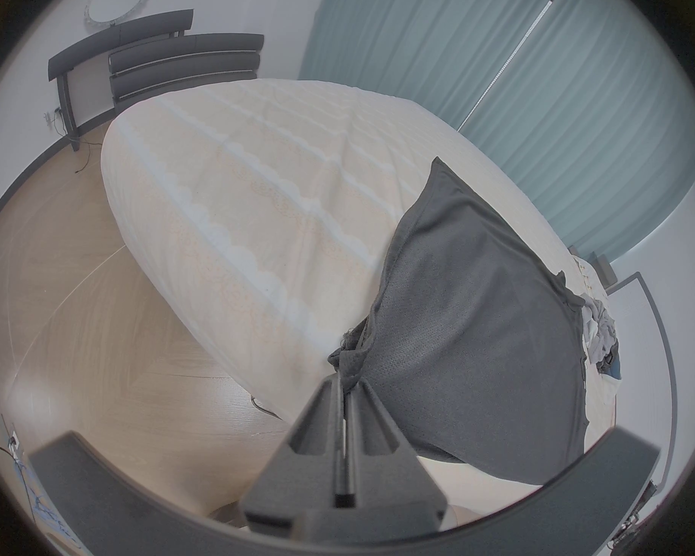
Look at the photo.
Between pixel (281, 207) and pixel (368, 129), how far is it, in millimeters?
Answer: roughly 293 millimeters
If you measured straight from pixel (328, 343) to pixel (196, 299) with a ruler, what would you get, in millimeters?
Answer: roughly 97 millimeters
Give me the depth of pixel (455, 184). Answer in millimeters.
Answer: roughly 302 millimeters
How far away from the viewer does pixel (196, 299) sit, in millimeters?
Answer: roughly 115 millimeters
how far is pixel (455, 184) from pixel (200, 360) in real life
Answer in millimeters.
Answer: roughly 681 millimeters
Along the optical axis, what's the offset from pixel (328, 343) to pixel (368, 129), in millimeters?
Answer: roughly 196 millimeters
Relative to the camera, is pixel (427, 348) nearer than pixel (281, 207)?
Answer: yes
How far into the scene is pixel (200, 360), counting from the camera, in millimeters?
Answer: roughly 399 millimeters
